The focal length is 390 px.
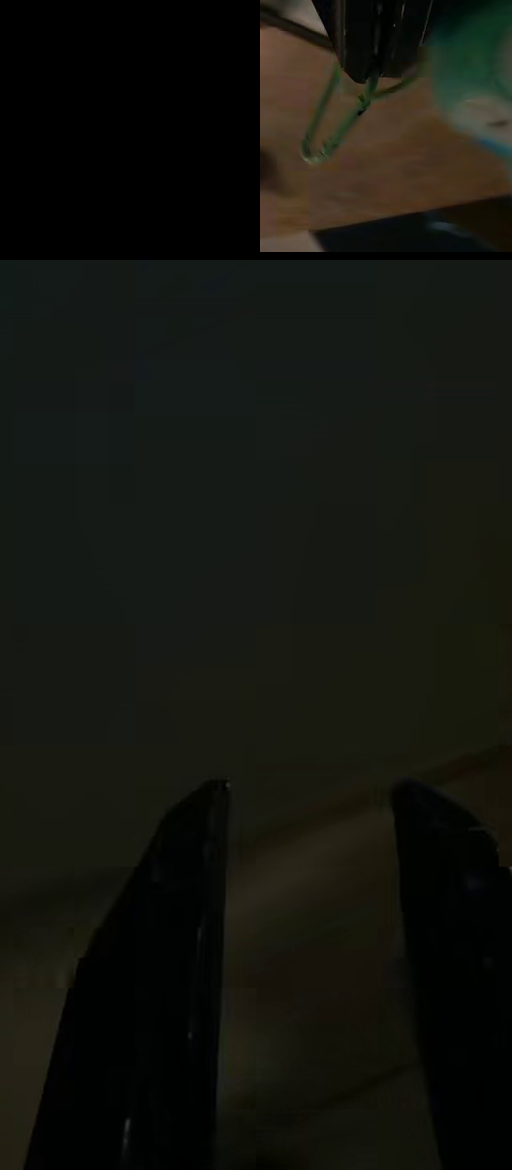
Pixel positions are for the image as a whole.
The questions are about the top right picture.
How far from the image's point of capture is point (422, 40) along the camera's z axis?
0.277 feet

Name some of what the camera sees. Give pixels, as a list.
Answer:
- green key ring (335,115)

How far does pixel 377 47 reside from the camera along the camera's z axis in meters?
0.088

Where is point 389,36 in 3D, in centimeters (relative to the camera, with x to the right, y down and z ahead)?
(0.1, -1.9, 8.3)

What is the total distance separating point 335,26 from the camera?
7.8 centimetres

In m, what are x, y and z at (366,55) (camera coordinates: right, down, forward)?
(-0.005, -0.016, 0.087)

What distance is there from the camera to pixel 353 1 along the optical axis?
72 mm

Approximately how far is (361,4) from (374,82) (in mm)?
29

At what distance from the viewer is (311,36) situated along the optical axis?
21.7 cm

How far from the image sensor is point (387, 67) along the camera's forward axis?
92 millimetres

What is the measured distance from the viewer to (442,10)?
0.252 ft

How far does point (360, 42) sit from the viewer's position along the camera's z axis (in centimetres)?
8.2

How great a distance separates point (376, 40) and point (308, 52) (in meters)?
0.152
